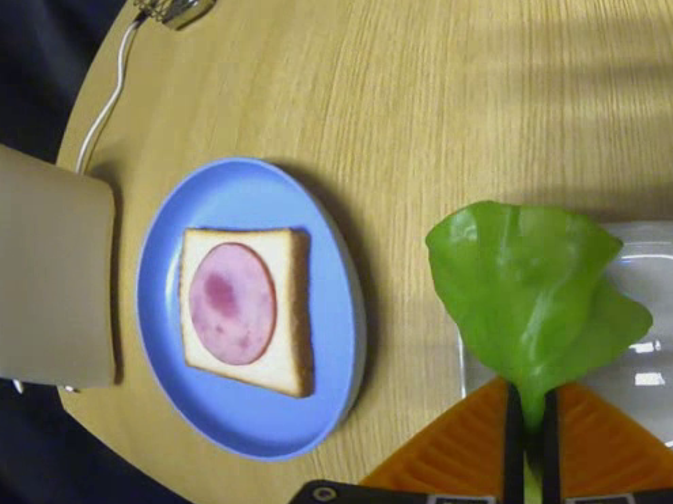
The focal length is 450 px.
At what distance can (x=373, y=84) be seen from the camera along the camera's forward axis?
0.908 ft

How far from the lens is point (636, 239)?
0.17 m

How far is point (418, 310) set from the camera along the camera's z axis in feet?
0.79

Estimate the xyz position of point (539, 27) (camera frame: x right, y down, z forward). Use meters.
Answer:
(0.109, -0.154, 0.213)

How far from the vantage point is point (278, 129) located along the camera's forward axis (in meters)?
0.32

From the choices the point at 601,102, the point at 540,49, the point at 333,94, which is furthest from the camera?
the point at 333,94

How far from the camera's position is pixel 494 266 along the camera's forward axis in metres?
0.14

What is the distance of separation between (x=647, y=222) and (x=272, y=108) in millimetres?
277

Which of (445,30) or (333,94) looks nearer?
(445,30)

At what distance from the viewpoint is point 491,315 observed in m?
0.14

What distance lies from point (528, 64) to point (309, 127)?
155mm

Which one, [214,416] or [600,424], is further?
[214,416]

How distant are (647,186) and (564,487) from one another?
0.17 m

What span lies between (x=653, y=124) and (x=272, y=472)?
1.187 ft

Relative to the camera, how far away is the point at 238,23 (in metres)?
0.39

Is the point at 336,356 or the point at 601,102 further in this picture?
the point at 336,356

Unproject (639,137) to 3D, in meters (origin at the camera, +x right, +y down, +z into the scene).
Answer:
(0.147, -0.065, 0.176)

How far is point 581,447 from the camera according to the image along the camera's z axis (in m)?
0.09

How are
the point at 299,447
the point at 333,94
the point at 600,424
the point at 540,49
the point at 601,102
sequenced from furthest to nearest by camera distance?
the point at 333,94 > the point at 299,447 > the point at 540,49 > the point at 601,102 > the point at 600,424

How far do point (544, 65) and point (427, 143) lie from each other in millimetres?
86

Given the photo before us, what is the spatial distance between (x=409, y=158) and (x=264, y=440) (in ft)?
0.75

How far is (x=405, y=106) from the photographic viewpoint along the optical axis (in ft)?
0.85

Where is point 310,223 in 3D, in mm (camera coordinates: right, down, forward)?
(-16, -19, 267)
